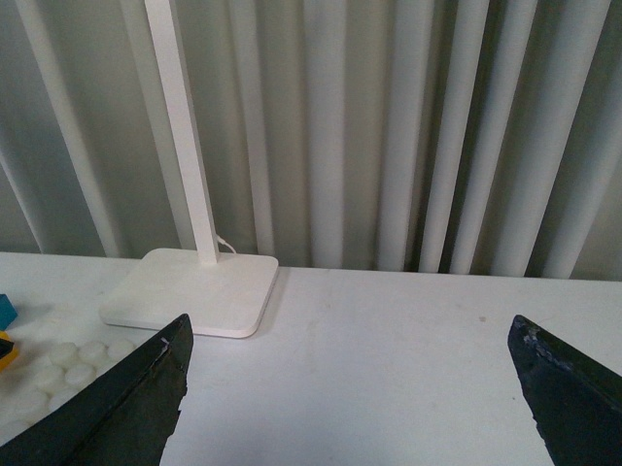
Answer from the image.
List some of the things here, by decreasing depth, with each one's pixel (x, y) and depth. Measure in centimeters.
- white desk lamp: [223, 294]; 54.0 cm
- blue box: [8, 314]; 51.6 cm
- yellow and black object: [8, 349]; 43.7 cm

